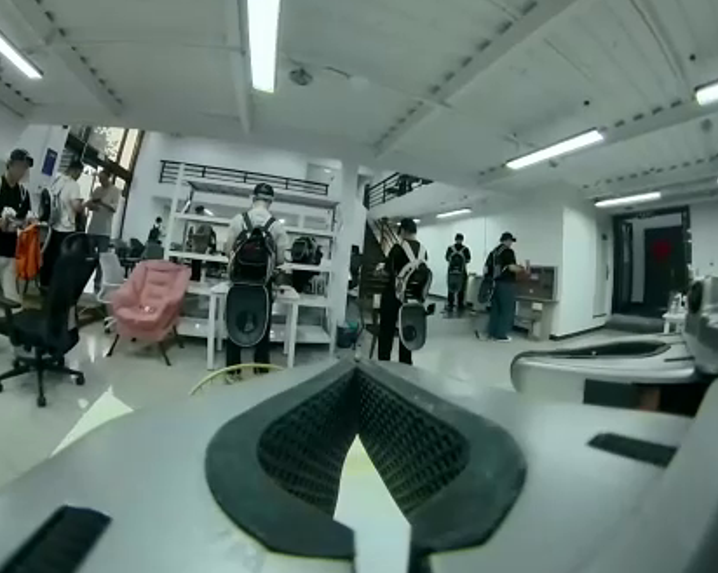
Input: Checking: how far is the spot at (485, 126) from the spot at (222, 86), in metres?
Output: Close to 2.926 m.
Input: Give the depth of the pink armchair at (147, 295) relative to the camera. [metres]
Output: The depth is 2.182 m.
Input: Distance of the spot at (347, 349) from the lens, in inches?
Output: Somewhere near 128.2 in.
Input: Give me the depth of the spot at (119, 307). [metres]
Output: It's roughly 1.885 m from the lens.
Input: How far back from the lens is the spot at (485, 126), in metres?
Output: About 2.426 m.
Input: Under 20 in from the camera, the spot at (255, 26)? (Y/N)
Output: N
